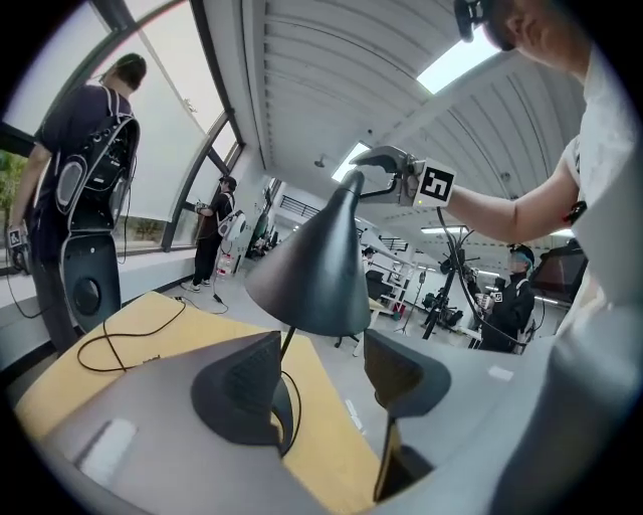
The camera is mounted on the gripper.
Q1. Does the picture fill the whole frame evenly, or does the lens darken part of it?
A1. The lens leaves the corners dark, with a curved fisheye view in the middle.

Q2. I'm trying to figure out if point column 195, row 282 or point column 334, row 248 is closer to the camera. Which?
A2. Point column 334, row 248

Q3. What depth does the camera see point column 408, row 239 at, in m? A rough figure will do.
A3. About 4.2 m

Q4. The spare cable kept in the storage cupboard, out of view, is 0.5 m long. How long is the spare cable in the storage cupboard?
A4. The spare cable in the storage cupboard is 0.5 m long.

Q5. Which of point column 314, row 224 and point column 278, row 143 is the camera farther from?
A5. Point column 278, row 143

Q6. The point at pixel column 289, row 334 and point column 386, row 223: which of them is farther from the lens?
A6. Point column 386, row 223

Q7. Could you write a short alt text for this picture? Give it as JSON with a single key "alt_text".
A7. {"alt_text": "Fisheye view from a gripper in a bright workshop, with a dark cone-shaped lampshade ahead and several people wearing equipment around the room."}

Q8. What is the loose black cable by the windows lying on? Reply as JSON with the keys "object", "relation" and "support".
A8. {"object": "black cable", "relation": "on", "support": "light wooden table"}

